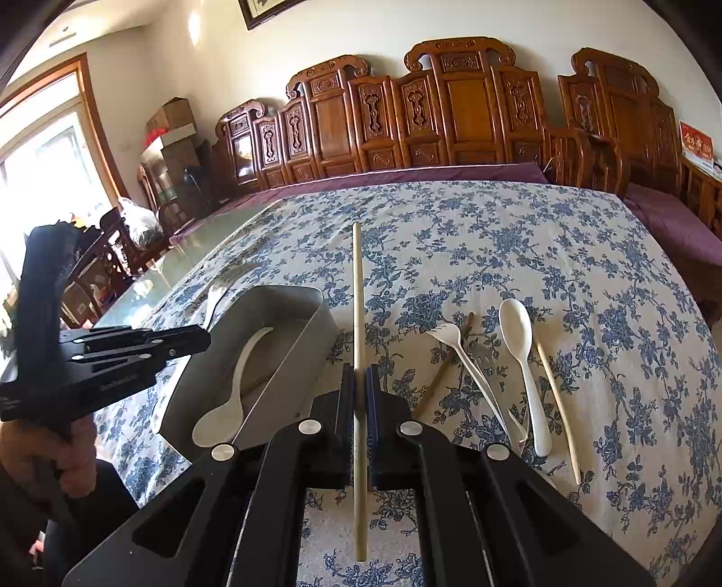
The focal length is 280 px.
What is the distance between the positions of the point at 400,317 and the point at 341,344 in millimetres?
71

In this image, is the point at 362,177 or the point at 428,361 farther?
the point at 362,177

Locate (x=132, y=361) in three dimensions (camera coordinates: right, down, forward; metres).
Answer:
(-0.129, 0.032, 0.116)

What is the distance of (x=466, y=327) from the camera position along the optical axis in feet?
0.886

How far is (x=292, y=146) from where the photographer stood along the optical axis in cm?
140.9

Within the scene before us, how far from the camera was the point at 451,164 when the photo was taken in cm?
111.5

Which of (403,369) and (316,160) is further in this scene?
(316,160)

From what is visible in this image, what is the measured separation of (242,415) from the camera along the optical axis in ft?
0.742

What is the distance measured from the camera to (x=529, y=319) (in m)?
0.233

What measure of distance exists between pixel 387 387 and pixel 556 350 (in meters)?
0.168

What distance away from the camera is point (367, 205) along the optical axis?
591 millimetres

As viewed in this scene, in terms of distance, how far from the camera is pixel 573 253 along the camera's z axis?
0.309 metres

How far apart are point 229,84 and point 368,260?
1.917m

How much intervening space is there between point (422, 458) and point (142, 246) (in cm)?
208.6

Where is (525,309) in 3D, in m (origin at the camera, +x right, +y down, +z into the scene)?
(0.181, 0.006, 0.264)

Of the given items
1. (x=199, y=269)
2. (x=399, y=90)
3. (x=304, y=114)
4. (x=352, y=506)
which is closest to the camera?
(x=352, y=506)

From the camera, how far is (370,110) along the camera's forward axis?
1133 mm
